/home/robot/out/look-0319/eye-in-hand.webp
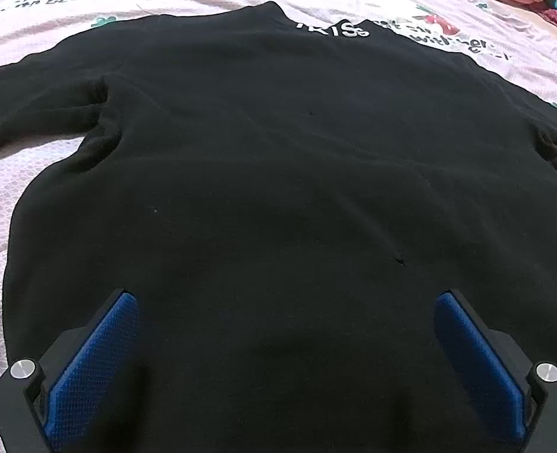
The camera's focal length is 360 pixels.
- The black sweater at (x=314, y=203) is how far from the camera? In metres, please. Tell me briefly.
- Roughly 0.190 m.
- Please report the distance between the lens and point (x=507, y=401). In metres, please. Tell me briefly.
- 0.064 m from the camera.
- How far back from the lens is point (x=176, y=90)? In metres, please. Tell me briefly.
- Estimated at 0.239 m.
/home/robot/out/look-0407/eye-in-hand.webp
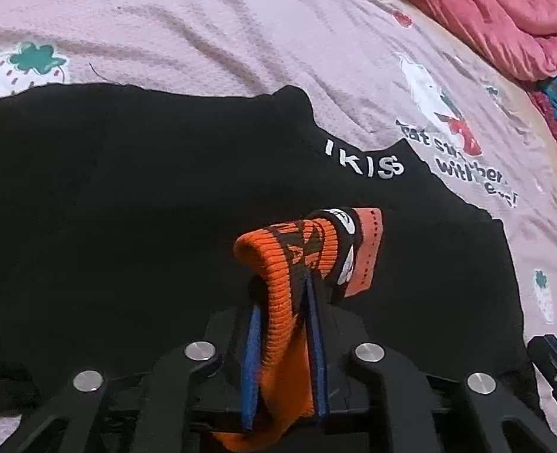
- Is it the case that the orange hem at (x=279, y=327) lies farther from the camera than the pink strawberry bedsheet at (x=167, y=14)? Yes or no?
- no
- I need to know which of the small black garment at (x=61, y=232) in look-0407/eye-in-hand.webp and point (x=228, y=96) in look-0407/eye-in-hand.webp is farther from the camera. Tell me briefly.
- point (x=228, y=96) in look-0407/eye-in-hand.webp
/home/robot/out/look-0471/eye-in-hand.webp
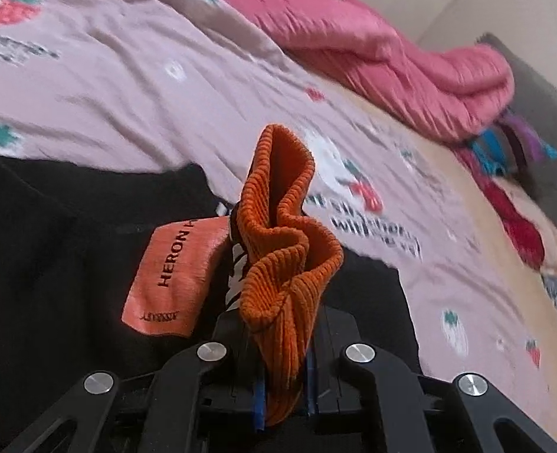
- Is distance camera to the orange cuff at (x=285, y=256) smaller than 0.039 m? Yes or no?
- no
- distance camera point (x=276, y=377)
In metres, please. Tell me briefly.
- Roughly 0.080 m from the viewpoint.
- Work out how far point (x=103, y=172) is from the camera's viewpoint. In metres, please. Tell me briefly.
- About 0.269 m.
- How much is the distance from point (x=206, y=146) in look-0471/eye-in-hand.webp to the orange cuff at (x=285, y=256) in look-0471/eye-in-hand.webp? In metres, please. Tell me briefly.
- Close to 0.326 m.
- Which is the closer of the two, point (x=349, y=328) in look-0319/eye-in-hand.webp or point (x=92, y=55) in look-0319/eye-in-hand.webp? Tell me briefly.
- Point (x=349, y=328) in look-0319/eye-in-hand.webp is nearer the lens.
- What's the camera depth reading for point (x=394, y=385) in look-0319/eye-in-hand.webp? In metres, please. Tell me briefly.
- Depth: 0.140 m.
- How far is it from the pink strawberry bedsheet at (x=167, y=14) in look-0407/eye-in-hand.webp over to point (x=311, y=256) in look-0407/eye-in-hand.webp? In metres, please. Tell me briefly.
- I get 0.232 m.
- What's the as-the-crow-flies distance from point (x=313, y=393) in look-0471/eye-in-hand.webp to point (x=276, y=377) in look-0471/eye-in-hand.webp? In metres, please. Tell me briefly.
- Approximately 0.011 m.
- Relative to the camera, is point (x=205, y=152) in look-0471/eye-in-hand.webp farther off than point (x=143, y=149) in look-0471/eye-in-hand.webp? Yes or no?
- yes
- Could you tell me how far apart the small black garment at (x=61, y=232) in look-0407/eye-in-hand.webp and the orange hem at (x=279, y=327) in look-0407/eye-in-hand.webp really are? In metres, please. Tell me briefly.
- Estimated: 0.102 m.
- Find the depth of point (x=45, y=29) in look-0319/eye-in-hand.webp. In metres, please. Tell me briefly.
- 0.298 m.
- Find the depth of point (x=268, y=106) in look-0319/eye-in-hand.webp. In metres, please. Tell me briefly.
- 0.250 m.
